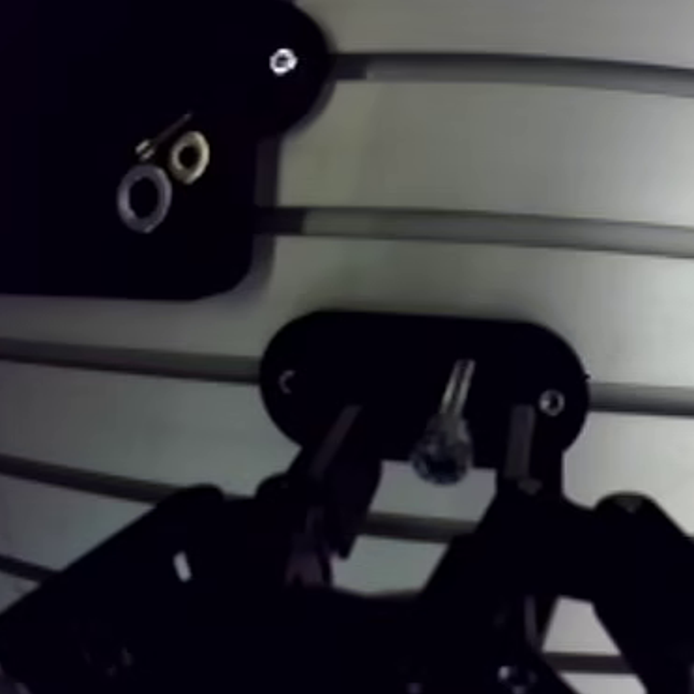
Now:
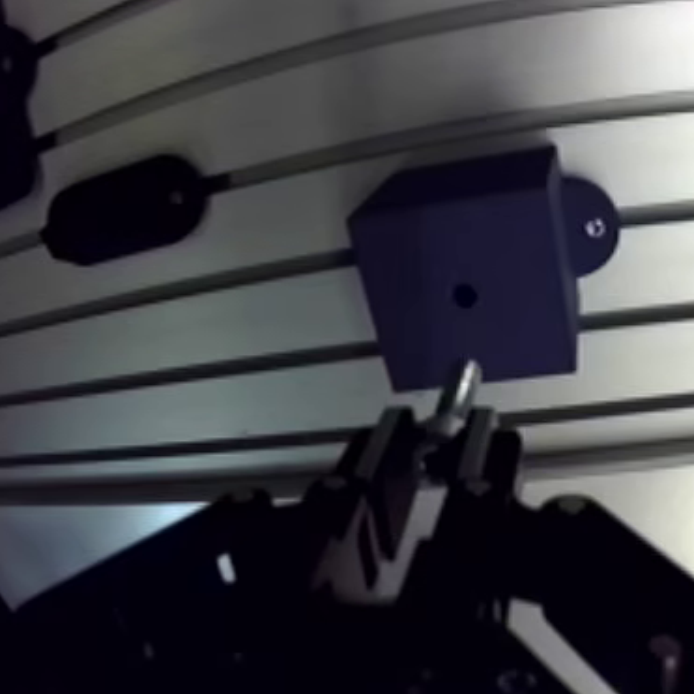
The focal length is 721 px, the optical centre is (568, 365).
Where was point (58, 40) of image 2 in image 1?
[369, 66]
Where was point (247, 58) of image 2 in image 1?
out of view
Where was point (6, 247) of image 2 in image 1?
[136, 359]
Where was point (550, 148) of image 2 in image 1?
out of view
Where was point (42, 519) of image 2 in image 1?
out of view
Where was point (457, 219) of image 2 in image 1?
out of view
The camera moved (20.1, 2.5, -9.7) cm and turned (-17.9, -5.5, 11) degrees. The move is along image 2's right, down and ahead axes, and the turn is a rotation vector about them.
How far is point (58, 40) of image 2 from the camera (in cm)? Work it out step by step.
Match in image 1: (369, 66)
Lens distortion: too large to triangulate
Estimated depth ~ 27.7 cm
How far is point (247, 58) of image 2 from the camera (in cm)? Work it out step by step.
Match in image 1: out of view, so can't triangulate
Estimated depth ~ 28.3 cm
